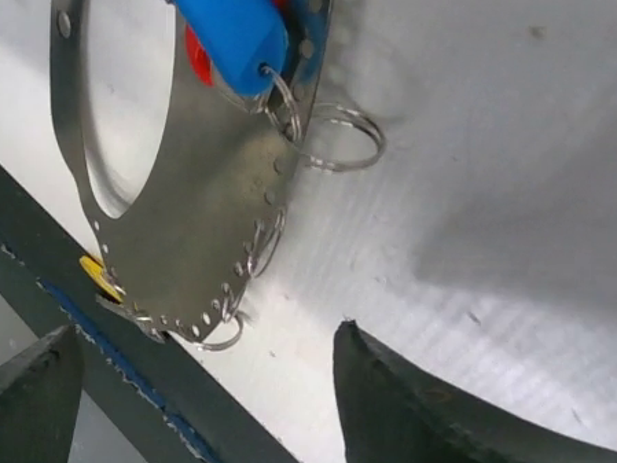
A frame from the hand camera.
From where this photo was taken, how far away is the spot at pixel column 128, row 239, in millimetres? -> 209
From where this photo was taken, how far away is the spot at pixel column 155, row 140, in millimetres? -> 199
From where this photo was taken, how far away is the spot at pixel column 26, row 389, in millimetres? -> 94
From where this photo was taken, how far away is the spot at pixel column 149, row 198, in millimetres? -> 192
From where this photo was taken, how far away is the spot at pixel column 543, row 0, in millimetres? -> 115
From where this photo was taken, how far away is the spot at pixel column 219, row 11, in millimetres? -> 133
distance camera the spot at pixel column 331, row 169
I need it in millimetres. -> 160
How far off is the spot at pixel column 26, row 389 from the spot at pixel column 331, row 169, in millimetres? -> 95
